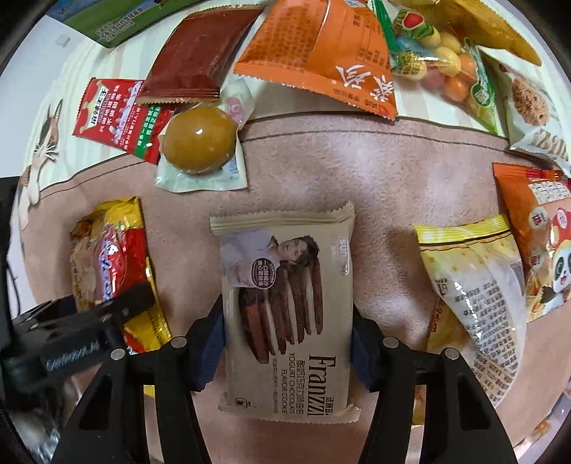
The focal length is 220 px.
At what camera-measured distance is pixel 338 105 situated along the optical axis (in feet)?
0.372

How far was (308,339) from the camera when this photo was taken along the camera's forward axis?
83mm

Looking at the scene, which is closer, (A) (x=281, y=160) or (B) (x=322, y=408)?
(B) (x=322, y=408)

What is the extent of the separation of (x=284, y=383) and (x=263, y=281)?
0.047m

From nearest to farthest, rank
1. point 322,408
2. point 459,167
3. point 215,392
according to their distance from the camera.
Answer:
point 322,408 < point 459,167 < point 215,392

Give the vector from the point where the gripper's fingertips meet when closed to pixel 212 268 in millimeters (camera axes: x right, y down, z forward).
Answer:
(-46, -20, 2)

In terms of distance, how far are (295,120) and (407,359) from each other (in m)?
0.133

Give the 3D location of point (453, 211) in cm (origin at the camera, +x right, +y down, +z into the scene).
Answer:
(10.1, -1.8, 10.2)

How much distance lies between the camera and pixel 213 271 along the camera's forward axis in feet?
0.432

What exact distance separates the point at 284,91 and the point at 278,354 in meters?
0.149

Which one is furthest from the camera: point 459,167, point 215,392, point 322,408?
point 215,392

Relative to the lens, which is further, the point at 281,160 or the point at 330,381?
the point at 281,160

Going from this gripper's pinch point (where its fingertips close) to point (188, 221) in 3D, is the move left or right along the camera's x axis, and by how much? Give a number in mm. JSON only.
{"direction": "left", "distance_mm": 63}

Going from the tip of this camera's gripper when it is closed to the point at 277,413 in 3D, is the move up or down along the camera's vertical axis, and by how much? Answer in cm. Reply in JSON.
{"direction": "down", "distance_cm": 4.2}

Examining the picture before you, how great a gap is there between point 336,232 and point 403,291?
60 millimetres

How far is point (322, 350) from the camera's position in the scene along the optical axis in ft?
0.267

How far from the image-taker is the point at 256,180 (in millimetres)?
125

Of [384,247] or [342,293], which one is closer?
[342,293]

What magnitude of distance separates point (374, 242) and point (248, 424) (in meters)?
0.170

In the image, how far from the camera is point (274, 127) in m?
0.121

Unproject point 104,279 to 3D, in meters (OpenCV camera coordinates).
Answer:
(-0.127, 0.026, 0.115)

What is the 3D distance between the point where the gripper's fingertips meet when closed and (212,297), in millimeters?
47

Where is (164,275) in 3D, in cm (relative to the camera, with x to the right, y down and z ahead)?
(-8.5, 2.3, 14.0)

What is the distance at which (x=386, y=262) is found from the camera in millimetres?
112

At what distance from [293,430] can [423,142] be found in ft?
0.732

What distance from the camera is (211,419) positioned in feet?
0.453

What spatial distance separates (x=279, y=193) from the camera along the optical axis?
122 millimetres
